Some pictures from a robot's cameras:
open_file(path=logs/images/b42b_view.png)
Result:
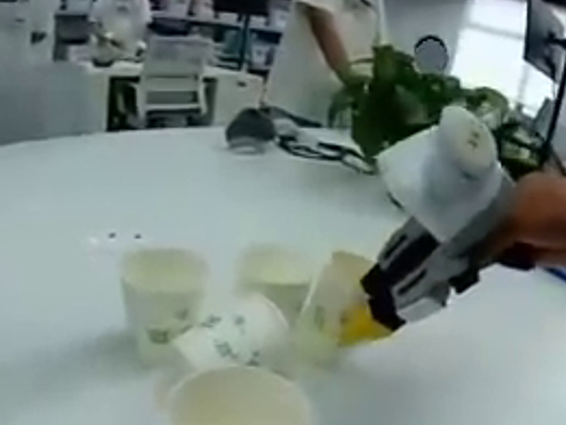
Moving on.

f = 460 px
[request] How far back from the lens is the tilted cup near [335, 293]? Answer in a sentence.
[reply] The tilted cup near [335, 293] sits about 37.5 cm away.
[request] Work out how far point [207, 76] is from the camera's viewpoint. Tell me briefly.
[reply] 334.7 cm from the camera.
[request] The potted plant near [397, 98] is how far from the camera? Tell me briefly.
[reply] Estimated at 80.2 cm.
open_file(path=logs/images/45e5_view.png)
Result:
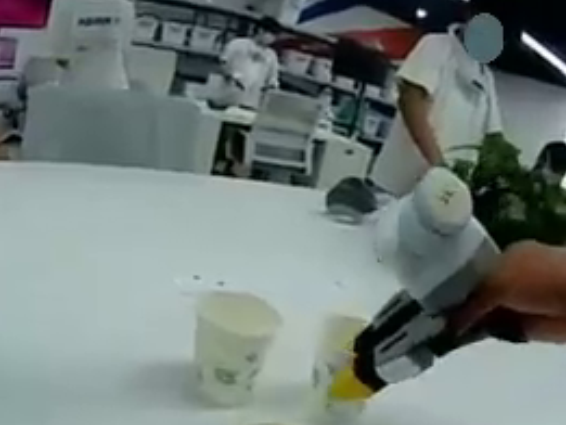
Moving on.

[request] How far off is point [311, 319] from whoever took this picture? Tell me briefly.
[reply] Roughly 58.1 cm.
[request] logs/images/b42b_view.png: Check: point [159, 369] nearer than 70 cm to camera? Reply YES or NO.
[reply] YES
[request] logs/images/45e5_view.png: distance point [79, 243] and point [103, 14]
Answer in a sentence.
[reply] My estimate is 184.8 cm.
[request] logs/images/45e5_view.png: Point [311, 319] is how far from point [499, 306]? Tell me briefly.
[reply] Around 31.8 cm.
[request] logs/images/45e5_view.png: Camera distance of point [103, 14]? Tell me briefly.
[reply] Maybe 202.7 cm.
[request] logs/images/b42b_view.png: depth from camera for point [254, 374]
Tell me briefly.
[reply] 24.0 cm or so.
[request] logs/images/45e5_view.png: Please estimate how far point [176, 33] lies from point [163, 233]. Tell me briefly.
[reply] Approximately 454.2 cm.
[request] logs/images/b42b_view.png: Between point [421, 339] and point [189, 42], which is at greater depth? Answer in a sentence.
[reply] The more distant is point [189, 42].
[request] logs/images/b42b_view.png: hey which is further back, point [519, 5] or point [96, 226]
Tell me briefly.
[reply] Point [519, 5], I'd say.
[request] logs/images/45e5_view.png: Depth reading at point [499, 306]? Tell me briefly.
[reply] Around 29.7 cm.
